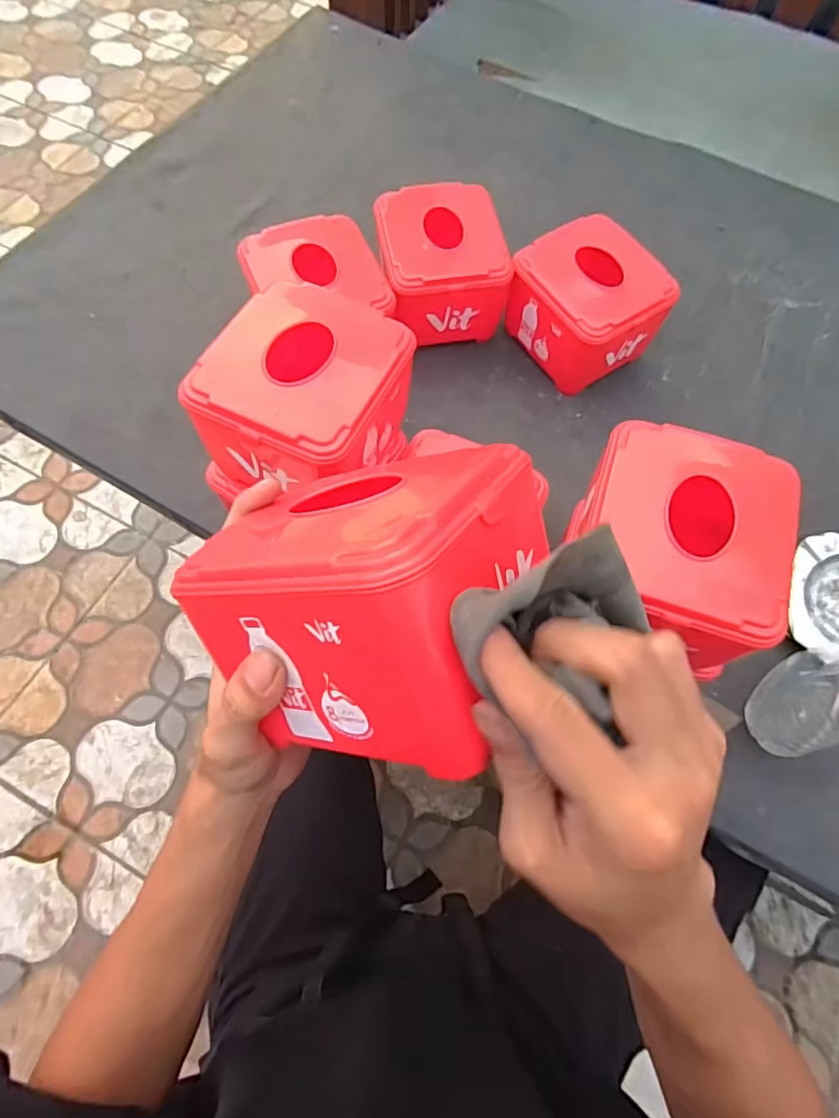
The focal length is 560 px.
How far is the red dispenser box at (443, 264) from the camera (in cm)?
56.8
